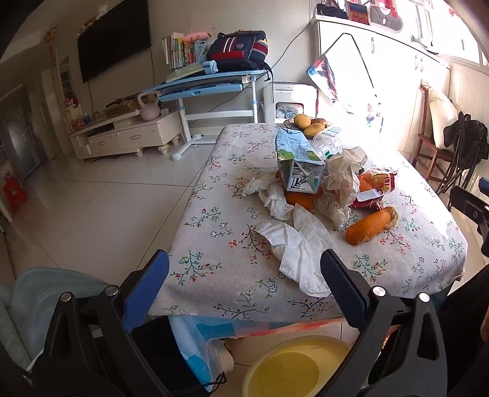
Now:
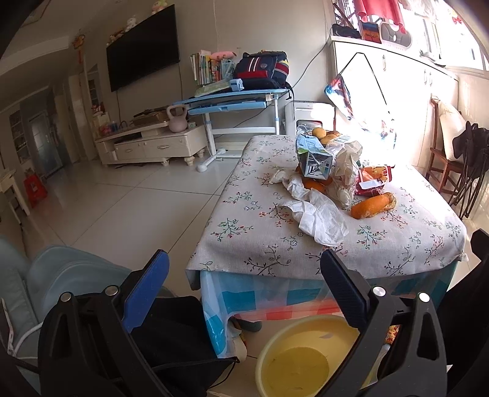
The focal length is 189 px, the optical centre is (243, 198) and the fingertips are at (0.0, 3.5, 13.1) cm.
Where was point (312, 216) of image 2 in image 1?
[297, 251]
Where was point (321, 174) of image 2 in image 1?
[309, 187]
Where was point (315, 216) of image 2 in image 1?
[301, 251]
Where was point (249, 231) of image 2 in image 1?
[216, 271]
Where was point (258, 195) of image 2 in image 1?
[229, 213]
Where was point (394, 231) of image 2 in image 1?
[396, 259]
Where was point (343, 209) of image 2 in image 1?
[335, 231]
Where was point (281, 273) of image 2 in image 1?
[259, 318]
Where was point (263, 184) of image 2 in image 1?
[235, 195]
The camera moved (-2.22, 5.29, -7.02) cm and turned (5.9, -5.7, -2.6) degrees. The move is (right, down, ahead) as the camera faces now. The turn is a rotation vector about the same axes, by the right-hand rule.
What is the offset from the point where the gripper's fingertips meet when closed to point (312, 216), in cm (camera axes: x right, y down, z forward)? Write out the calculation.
Same point in image 1: (297, 251)
Lens distortion: small
Without the rotation = (297, 251) rotated by (-5.9, 5.7, 2.6) degrees = (317, 278)
Shift in y = 278 − 216 = 62 px
Pixels from centre = 278 − 198 = 80 px
Depth = (focal length × move down − pixels from centre × move ahead) ÷ shift = (189 × 5.29 − 80 × (-7.02)) ÷ 62 = (999.81 − (-561.6)) ÷ 62 = 1561.41 ÷ 62 = 25.2 cm
Right of the camera ≈ 9.6 cm
Down from the camera ≈ 2.6 cm
From the fingertips = (right, down, depth) − fingertips = (9.6, 2.6, 25.2) − (0.0, 3.5, 13.1) = (9.6, -0.9, 12.1) cm
Would the fingertips close on that exact spot? no
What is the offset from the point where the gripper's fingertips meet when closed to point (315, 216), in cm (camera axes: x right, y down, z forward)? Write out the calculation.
Same point in image 1: (301, 251)
Lens distortion: small
Without the rotation = (301, 251) rotated by (-5.9, 5.7, 2.6) degrees = (322, 278)
Shift in y = 278 − 216 = 62 px
Pixels from centre = 278 − 198 = 80 px
Depth = (focal length × move down − pixels from centre × move ahead) ÷ shift = (189 × 5.29 − 80 × (-7.02)) ÷ 62 = (999.81 − (-561.6)) ÷ 62 = 1561.41 ÷ 62 = 25.2 cm
Right of the camera ≈ 10.2 cm
Down from the camera ≈ 2.6 cm
From the fingertips = (right, down, depth) − fingertips = (10.2, 2.6, 25.2) − (0.0, 3.5, 13.1) = (10.2, -0.9, 12.1) cm
Would the fingertips close on that exact spot? no
